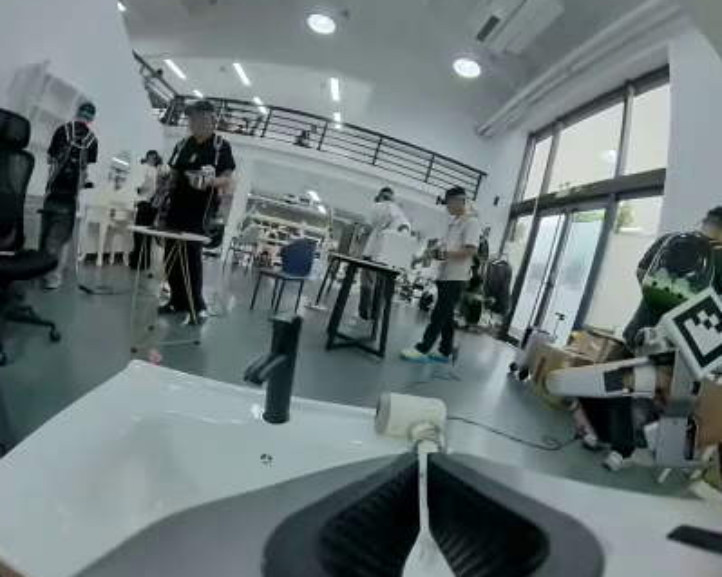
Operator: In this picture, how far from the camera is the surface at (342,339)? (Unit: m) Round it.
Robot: About 2.3 metres
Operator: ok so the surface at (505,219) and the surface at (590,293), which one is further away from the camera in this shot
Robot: The surface at (505,219)
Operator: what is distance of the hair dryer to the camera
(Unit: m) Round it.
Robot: About 0.4 metres
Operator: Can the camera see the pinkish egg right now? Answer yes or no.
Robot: No
